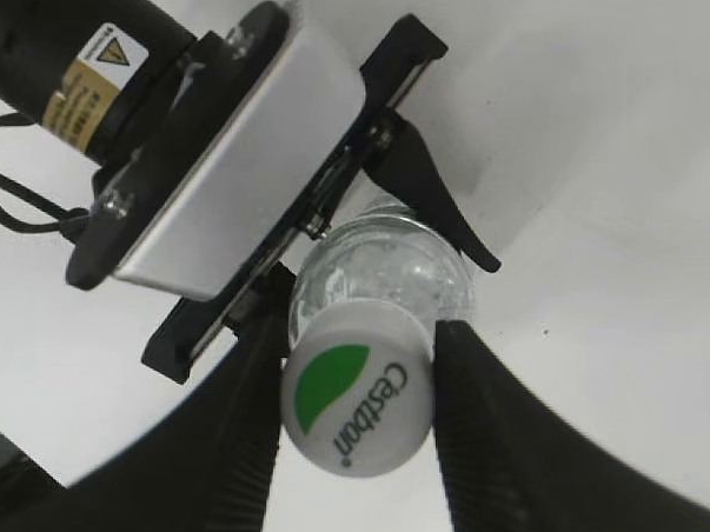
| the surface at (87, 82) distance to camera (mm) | 170 |
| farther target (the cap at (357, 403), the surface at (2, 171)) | surface at (2, 171) |
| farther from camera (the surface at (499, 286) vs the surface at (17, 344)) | surface at (17, 344) |
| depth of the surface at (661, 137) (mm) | 251 |
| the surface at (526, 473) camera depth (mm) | 69 |
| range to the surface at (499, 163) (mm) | 266 |
